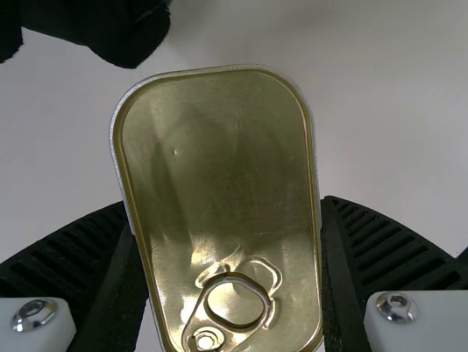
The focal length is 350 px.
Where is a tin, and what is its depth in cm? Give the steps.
Position in the image: (217, 173)
Edge pixels: (132, 232), (318, 210)
Apparent span = sqrt((318 - 132)**2 + (232 - 210)**2) = 187 px
True span ~ 5.4 cm
Distance = focal length * true span / apparent span = 350 * 5.4 / 187 = 10.1 cm
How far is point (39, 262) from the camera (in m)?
0.081
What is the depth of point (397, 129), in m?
0.276
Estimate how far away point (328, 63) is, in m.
0.264
